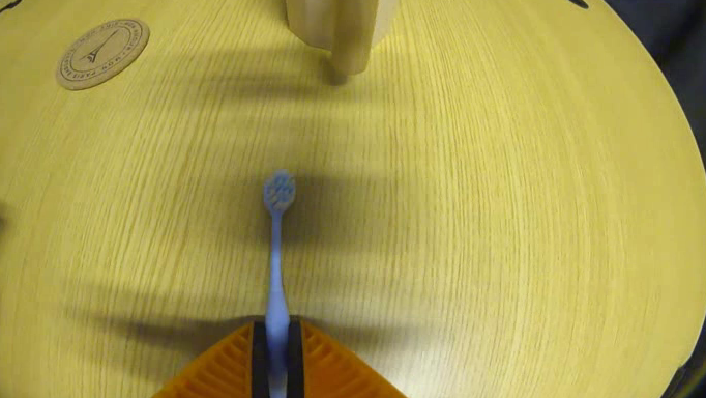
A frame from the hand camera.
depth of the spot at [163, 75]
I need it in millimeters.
It's about 186 millimeters away.
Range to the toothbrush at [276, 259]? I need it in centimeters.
The camera is 15 centimeters from the toothbrush at [276, 259].
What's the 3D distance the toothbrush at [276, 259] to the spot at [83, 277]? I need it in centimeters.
It's about 11 centimeters.
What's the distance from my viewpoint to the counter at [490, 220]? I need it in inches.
Somewhere near 7 inches.
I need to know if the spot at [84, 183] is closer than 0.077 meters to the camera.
No
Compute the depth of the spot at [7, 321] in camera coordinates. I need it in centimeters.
11 centimeters from the camera.
